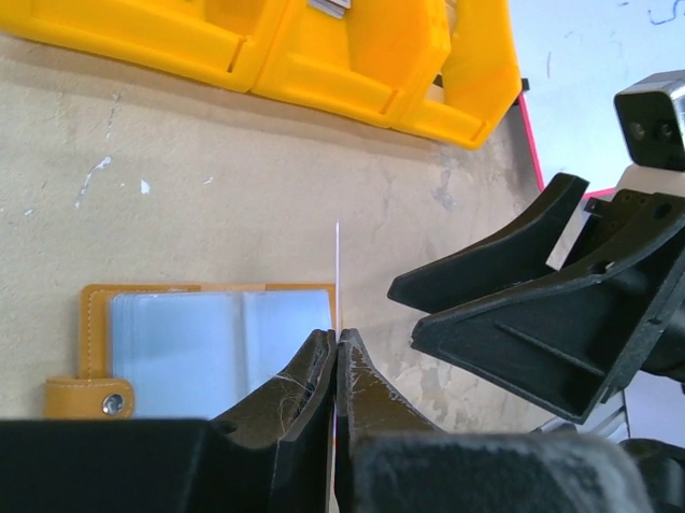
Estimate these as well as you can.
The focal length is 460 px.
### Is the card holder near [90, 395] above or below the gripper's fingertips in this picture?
below

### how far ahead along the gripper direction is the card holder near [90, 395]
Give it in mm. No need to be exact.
6

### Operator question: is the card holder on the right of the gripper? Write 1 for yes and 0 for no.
0

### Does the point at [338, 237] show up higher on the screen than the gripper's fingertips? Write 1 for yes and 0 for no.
1

